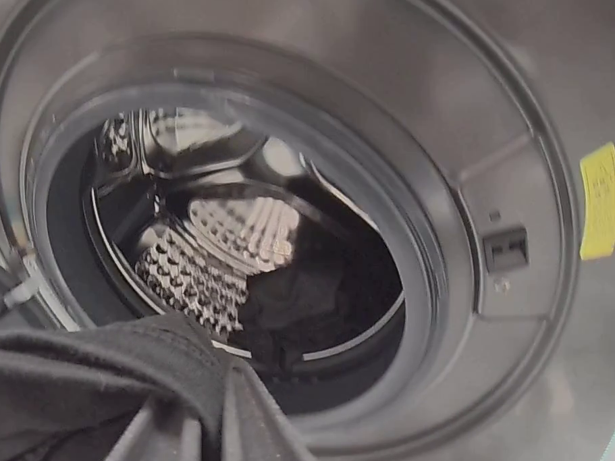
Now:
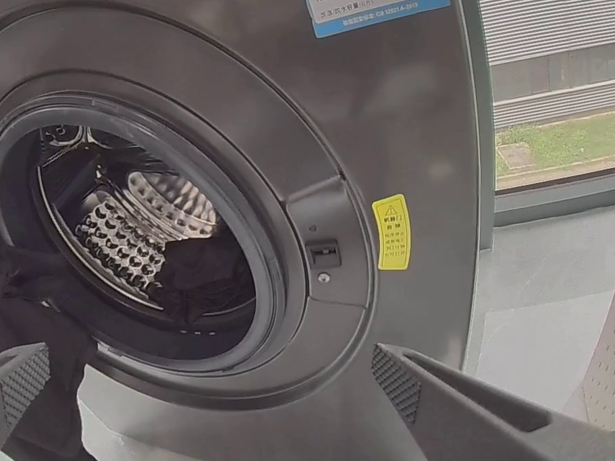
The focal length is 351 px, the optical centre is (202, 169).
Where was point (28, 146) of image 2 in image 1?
[80, 163]
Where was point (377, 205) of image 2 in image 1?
[585, 164]
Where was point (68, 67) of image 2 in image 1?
[139, 31]
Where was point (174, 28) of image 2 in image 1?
out of view
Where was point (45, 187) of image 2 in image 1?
[100, 216]
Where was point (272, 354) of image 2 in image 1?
[413, 399]
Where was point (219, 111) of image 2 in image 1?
[365, 57]
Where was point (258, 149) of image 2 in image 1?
[423, 108]
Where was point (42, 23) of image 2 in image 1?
out of view
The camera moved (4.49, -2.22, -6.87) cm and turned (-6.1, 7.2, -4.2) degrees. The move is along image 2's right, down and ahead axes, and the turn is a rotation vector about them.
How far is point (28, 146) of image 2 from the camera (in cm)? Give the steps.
Same point in image 1: (80, 163)
Lens distortion: too large to triangulate
Estimated depth: about 33.8 cm
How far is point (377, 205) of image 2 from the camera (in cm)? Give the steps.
Same point in image 1: (585, 164)
Lens distortion: too large to triangulate
Estimated depth: about 18.9 cm
